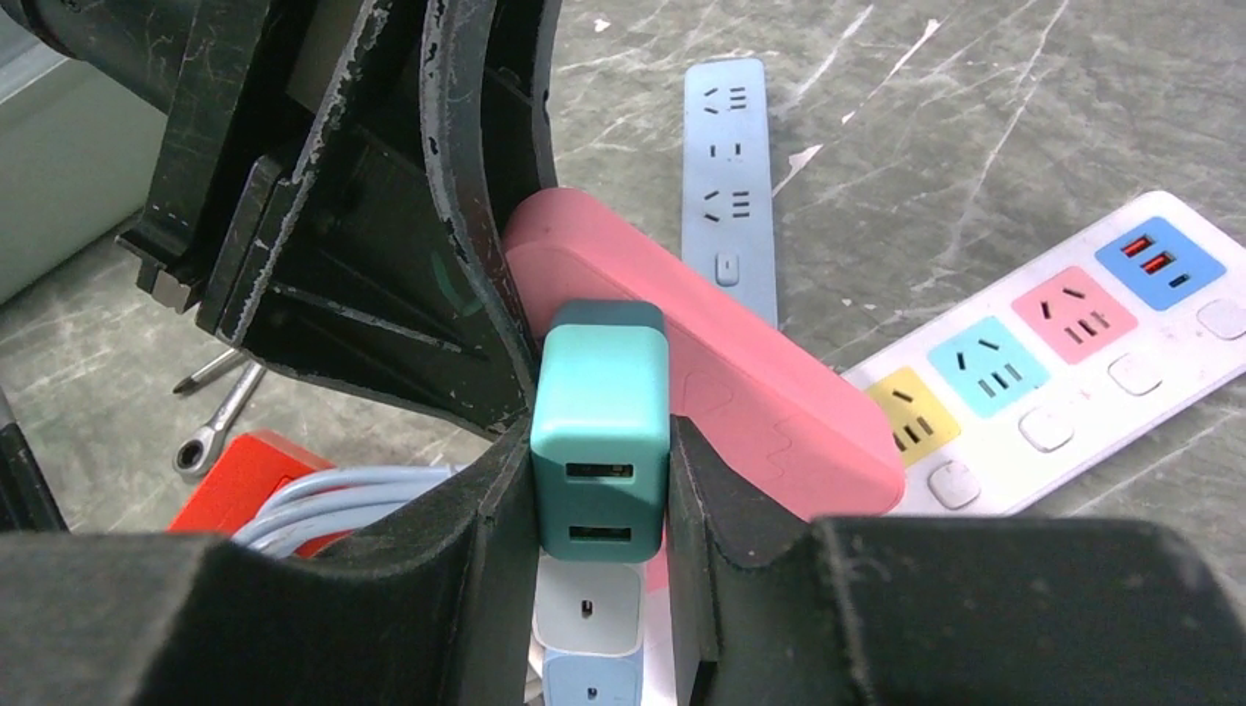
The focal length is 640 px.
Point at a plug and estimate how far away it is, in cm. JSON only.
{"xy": [598, 440], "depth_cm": 11.4}
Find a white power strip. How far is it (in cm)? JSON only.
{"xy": [1096, 341], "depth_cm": 24.9}
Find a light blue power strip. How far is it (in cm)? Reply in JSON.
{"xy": [729, 216], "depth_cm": 31.0}
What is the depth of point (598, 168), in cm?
37.5
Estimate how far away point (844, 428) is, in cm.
17.3
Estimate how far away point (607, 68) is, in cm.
40.8
